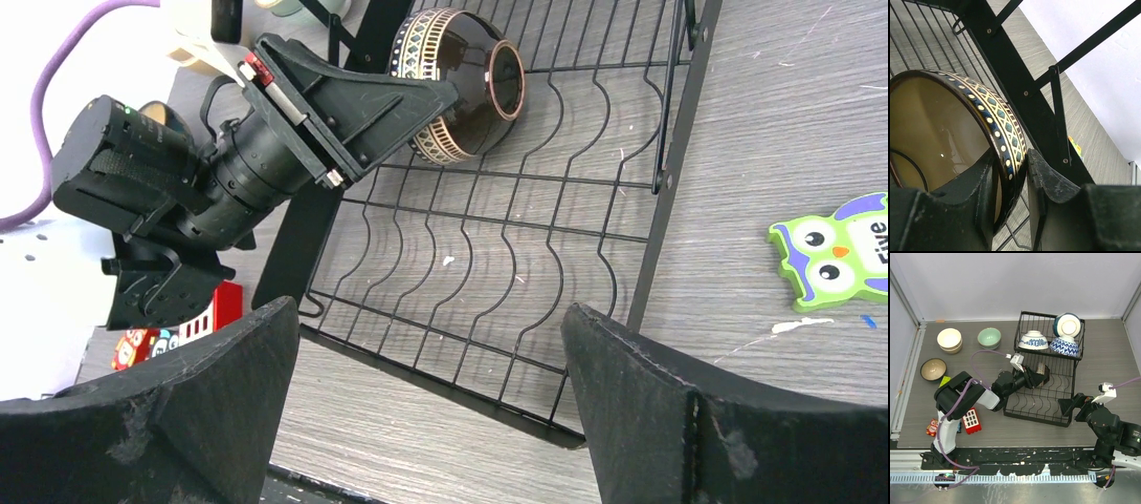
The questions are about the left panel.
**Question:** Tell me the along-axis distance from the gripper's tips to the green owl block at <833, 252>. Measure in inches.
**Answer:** 2.7 in forward.

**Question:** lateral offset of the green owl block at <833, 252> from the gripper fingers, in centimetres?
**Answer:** Close to 20.8 cm to the right.

